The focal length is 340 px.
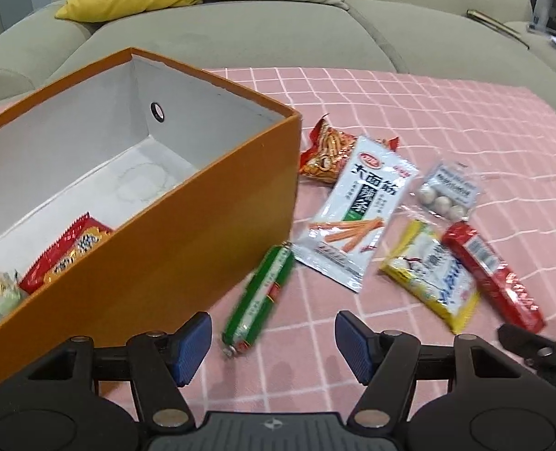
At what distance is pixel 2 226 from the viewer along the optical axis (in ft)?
0.860

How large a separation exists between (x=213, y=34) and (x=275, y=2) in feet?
0.897

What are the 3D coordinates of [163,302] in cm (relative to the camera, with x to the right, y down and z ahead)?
(-6.6, 4.4, 18.9)

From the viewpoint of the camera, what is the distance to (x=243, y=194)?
0.637 feet

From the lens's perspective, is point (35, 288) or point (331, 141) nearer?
point (35, 288)

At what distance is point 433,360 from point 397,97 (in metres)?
0.457

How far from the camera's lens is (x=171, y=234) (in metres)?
0.163

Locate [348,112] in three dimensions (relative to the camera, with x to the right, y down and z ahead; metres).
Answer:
(0.090, -0.144, 0.415)

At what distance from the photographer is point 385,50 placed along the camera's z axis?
2.123ft

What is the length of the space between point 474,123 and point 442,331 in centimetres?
35.2

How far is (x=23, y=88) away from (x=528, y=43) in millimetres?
1579

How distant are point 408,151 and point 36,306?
0.372 metres

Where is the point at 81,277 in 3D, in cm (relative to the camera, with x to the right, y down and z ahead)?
(-8.3, 2.2, 12.8)

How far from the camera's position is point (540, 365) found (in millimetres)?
129

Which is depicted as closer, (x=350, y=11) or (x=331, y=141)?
(x=331, y=141)

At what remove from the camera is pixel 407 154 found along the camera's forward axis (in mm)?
362

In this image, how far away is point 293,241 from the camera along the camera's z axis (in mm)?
269

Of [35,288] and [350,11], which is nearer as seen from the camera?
[35,288]

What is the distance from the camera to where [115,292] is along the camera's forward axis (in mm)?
150

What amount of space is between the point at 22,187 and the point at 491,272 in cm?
42.9

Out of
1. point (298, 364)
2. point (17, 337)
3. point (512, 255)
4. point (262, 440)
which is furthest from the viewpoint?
point (512, 255)

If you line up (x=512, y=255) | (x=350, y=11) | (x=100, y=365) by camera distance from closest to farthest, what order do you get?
1. (x=100, y=365)
2. (x=512, y=255)
3. (x=350, y=11)

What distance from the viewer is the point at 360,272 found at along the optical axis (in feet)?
0.843
